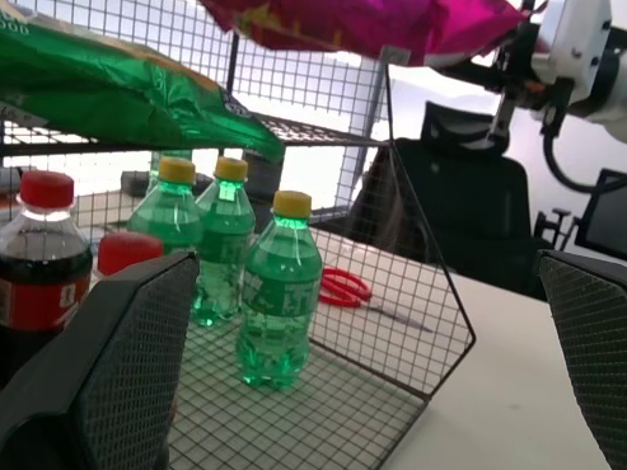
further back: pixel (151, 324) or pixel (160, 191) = Pixel (160, 191)
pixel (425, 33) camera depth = 274mm
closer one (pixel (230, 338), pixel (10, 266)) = Pixel (10, 266)
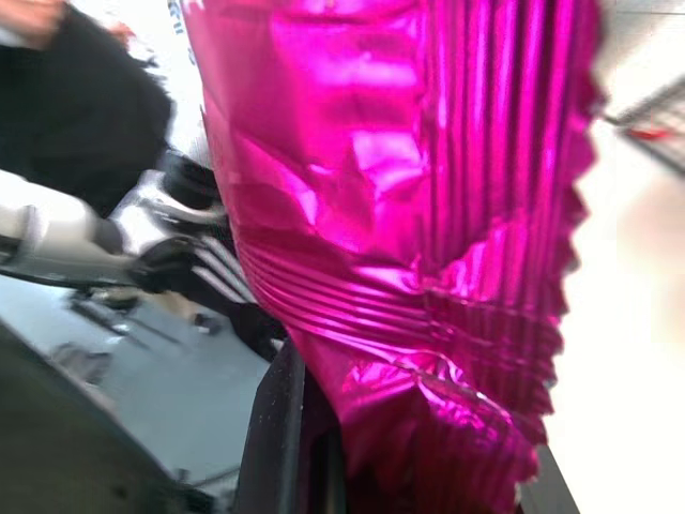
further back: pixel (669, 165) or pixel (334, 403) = Pixel (669, 165)
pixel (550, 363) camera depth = 64mm
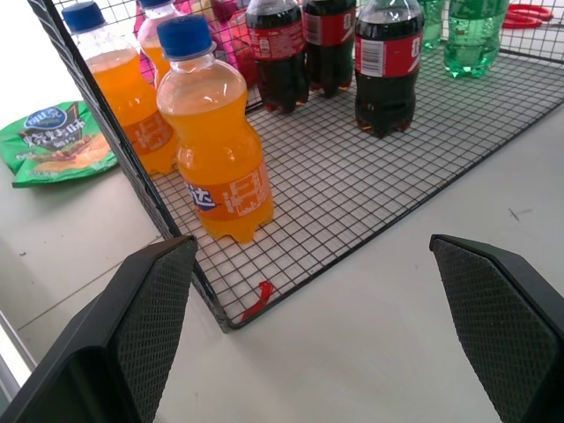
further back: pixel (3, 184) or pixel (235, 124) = Pixel (3, 184)
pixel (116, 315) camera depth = 62mm
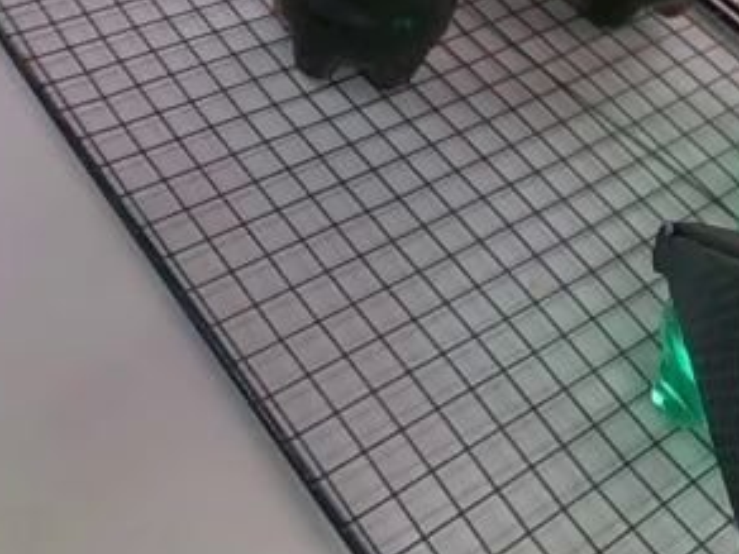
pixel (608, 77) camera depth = 381mm
